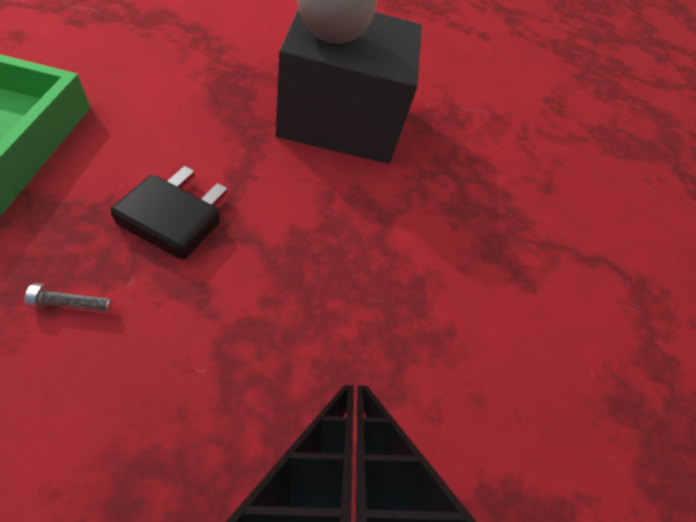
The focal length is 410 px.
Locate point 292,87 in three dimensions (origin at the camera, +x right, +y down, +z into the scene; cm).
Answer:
(-3.2, -10.1, 23.7)

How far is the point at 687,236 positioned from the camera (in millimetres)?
292

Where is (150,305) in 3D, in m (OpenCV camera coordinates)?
(-0.093, 0.021, 0.193)

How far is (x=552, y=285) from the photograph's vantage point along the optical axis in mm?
244

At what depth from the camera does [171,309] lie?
19.4 cm

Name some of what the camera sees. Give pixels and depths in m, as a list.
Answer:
- box (349,87): 0.232 m
- charger (169,213): 0.206 m
- bolt (47,297): 0.178 m

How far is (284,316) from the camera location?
0.663 feet

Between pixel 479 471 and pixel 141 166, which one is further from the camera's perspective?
pixel 141 166

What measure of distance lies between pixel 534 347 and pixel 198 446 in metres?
0.171

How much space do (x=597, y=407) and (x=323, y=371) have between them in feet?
0.461

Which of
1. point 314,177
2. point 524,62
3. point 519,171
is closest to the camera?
point 314,177

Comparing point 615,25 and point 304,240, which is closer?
point 304,240

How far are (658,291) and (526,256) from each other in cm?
8.8

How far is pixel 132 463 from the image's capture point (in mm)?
158

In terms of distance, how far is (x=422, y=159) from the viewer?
0.935 ft

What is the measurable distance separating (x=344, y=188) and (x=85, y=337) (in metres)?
0.158

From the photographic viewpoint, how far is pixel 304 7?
210mm

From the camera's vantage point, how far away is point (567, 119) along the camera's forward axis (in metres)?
0.346
